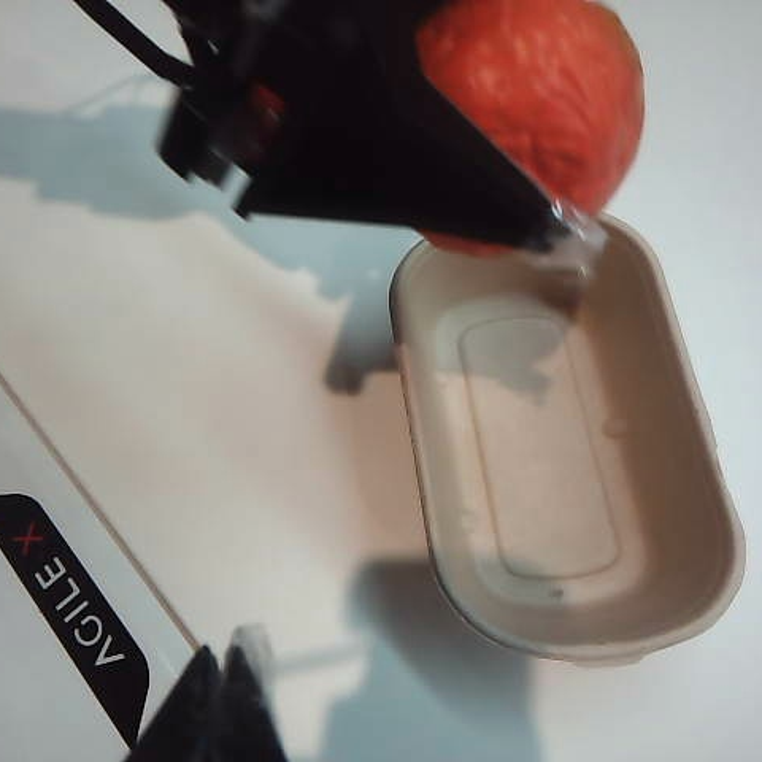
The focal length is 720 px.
**whats the distance to the lunchbox located at 716,478 from the gripper fingers
(in cm) Number only.**
24.3

**Determine which is closer to the fingertips between the black label located at 80,604 and the orange located at 538,88.**
orange

